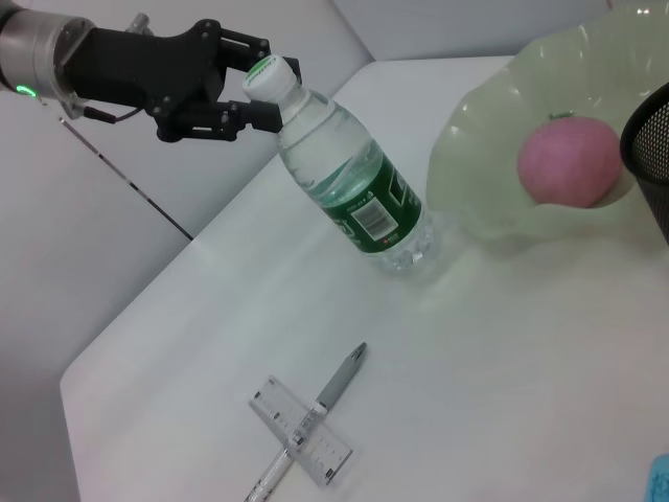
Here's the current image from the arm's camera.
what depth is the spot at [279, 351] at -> 542 mm
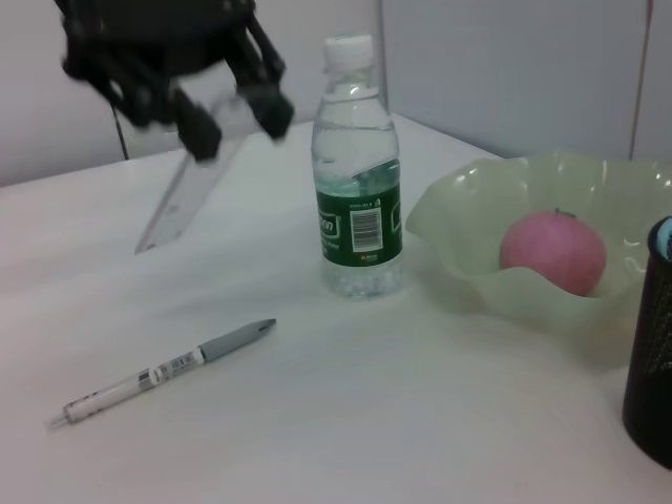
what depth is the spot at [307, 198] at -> 632 mm
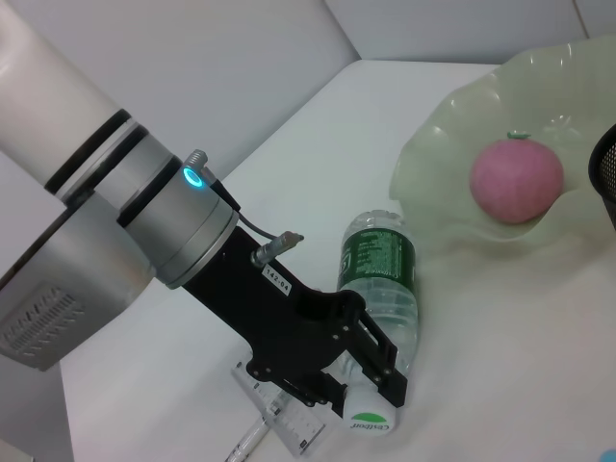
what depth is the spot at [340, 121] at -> 765 mm
